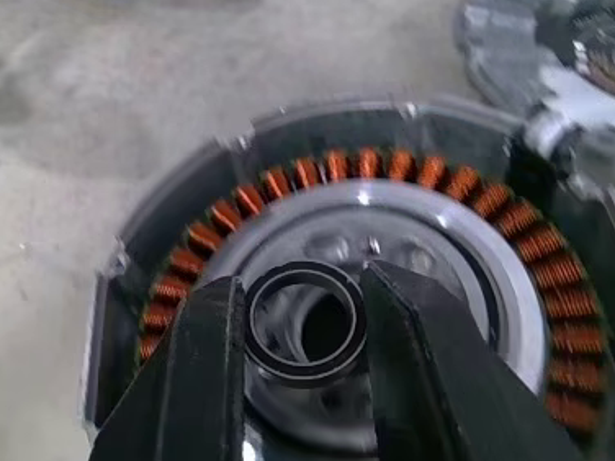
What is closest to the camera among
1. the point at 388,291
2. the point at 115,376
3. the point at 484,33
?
the point at 388,291

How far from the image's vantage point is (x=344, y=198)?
0.421 feet

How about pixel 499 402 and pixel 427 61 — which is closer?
pixel 499 402

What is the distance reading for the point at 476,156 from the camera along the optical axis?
0.131m

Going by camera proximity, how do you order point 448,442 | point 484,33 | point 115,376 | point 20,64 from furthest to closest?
point 20,64 → point 484,33 → point 115,376 → point 448,442

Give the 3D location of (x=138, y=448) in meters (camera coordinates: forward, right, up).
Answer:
(0.062, -0.017, -0.022)

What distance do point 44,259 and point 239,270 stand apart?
66 mm

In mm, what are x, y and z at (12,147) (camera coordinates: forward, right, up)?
(186, -89, 25)

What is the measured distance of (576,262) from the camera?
4.51 inches

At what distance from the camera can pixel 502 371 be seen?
2.82 inches

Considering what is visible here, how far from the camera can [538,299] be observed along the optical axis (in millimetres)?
111

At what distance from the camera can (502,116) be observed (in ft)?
0.420

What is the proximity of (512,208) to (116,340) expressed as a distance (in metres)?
0.078

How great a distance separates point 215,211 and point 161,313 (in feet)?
0.078

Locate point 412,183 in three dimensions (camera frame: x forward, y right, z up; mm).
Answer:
(130, 21, 9)

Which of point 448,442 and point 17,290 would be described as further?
point 17,290

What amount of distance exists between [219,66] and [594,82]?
0.328ft

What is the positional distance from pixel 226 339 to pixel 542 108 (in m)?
0.081

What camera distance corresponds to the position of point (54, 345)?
146mm

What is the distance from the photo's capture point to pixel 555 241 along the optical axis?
117 millimetres

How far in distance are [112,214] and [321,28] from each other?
8.2cm

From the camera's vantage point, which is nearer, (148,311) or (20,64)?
(148,311)

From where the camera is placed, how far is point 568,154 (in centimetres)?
11.9
